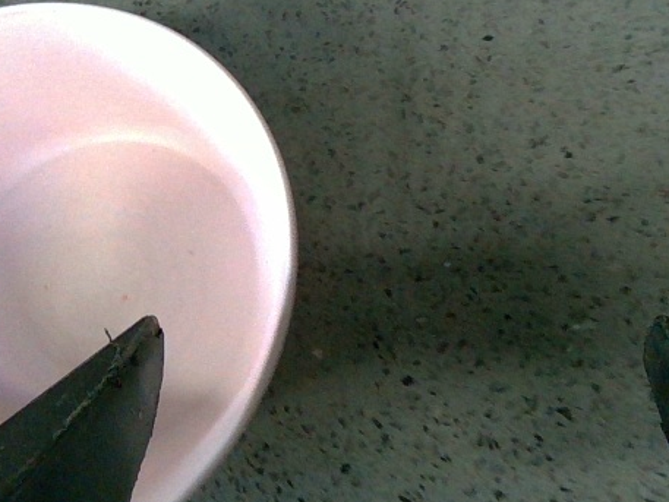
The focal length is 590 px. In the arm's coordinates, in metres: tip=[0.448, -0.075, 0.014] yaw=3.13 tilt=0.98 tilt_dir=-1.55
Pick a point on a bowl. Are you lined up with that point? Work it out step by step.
Bowl: pixel (65, 212)
Going straight down, the gripper lands at: (397, 381)
Error right in the image: about -0.092 m
Error up in the image: about 0.044 m
Image right, in the arm's axes = (cos(yaw), sin(yaw)) = (cos(3.13), sin(3.13)) = (-1.000, 0.012)
Image up, in the arm's axes = (-sin(yaw), cos(yaw)) = (-0.012, -1.000)
Move = error right * image right + error up * image up = -0.092 * (-1.000, 0.012) + 0.044 * (-0.012, -1.000) = (0.091, -0.045) m
Target = tip + move = (0.448, -0.075) + (0.091, -0.045) = (0.539, -0.120) m
Distance to move = sqrt(0.091^2 + (-0.045)^2) = 0.102 m
Lined up (within 0.02 m)? 0.102 >= 0.02, so no
